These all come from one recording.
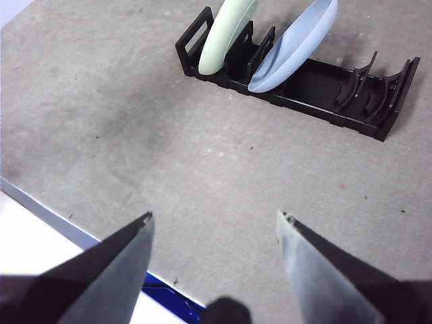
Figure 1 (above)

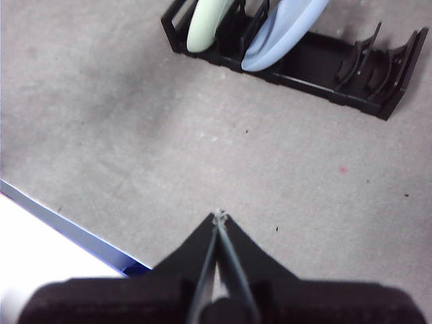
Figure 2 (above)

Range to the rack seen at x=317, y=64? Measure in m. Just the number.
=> 0.524
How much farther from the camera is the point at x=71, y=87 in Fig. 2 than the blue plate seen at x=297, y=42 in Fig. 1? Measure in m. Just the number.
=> 0.142
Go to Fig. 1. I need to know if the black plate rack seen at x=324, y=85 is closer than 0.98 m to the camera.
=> Yes
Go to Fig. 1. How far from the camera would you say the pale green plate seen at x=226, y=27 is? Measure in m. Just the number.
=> 0.491
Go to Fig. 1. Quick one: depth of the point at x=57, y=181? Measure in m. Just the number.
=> 0.555
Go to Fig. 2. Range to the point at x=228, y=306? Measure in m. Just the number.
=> 0.074
